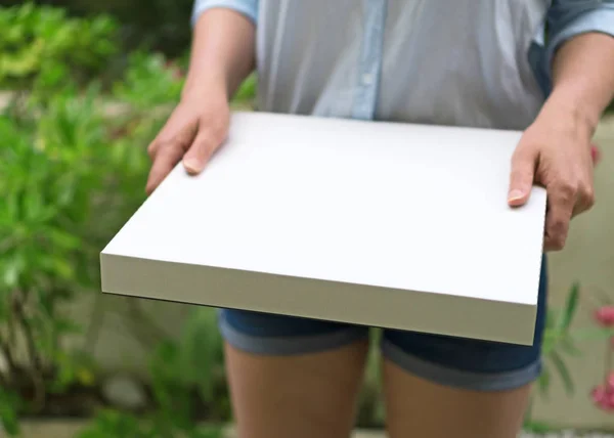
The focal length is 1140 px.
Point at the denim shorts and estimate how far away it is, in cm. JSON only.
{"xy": [397, 346], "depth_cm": 131.0}
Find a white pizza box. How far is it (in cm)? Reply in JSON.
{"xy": [343, 229], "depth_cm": 108.6}
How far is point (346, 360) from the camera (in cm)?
135.8
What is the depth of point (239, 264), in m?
1.036
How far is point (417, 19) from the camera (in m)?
1.295
